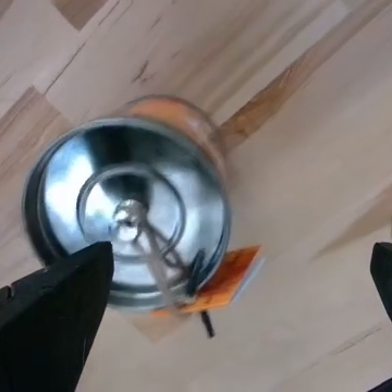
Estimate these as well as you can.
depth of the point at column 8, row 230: 9.2 inches
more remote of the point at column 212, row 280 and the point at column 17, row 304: the point at column 212, row 280
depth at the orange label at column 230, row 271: 5.6 inches
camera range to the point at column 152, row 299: 5.4 inches
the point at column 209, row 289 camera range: 5.3 inches
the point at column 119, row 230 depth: 5.0 inches
